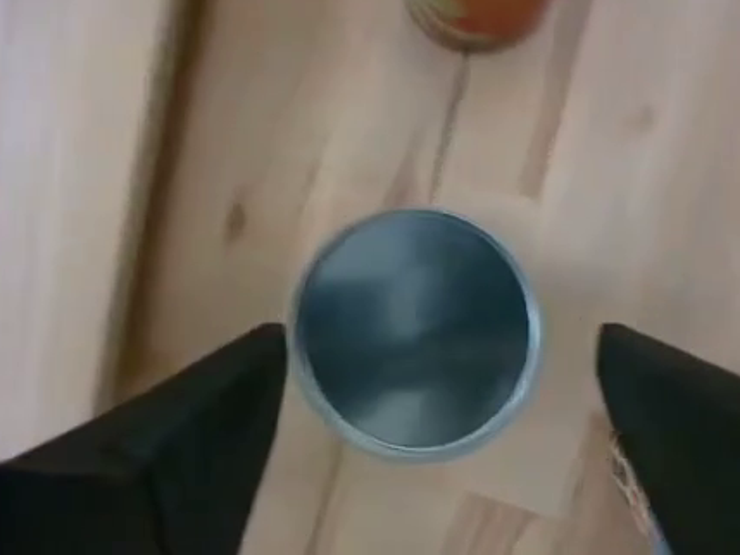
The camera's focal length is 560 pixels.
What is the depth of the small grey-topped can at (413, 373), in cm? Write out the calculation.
Real size ≈ 6.3 cm
Edge pixels: (413, 211), (413, 461)
Size in pixels = 461 - 211 = 250 px
Depth = focal length * real size / size in pixels = 560 * 6.3 / 250 = 14.1 cm
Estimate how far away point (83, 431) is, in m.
0.06
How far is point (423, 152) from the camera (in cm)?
24.3
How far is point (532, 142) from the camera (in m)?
0.24
